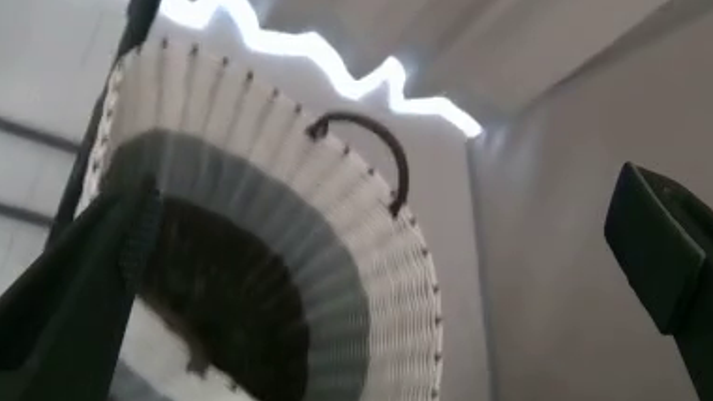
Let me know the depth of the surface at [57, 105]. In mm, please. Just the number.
1020
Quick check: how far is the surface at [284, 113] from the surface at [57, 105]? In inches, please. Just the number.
20.0
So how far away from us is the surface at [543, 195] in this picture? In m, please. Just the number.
1.392
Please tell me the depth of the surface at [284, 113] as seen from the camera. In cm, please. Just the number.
74.8
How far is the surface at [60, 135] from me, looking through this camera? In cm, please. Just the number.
100.6
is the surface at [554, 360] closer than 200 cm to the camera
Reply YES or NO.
YES.
